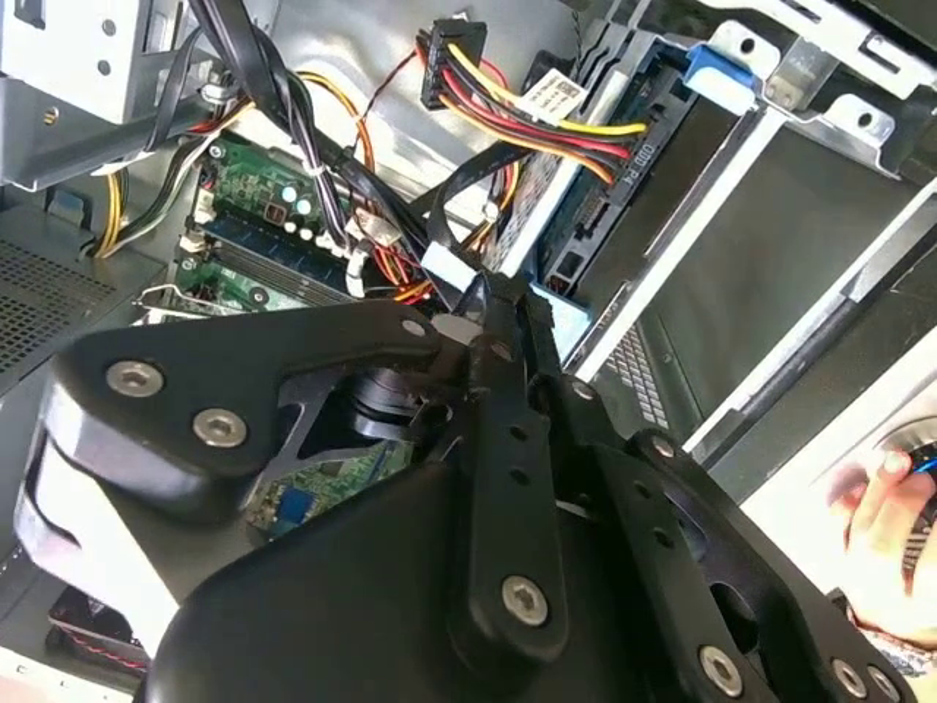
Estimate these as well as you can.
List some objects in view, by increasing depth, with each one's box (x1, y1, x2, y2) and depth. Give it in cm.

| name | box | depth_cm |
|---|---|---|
| black power connector | [420, 19, 488, 110] | 15.8 |
| black cable bundle | [190, 0, 348, 246] | 18.5 |
| black cable bundle | [143, 28, 202, 152] | 21.8 |
| green motherboard | [201, 136, 322, 242] | 30.9 |
| black cable bundle | [116, 141, 199, 245] | 31.4 |
| green motherboard | [176, 256, 305, 312] | 34.1 |
| green motherboard | [246, 442, 411, 539] | 41.8 |

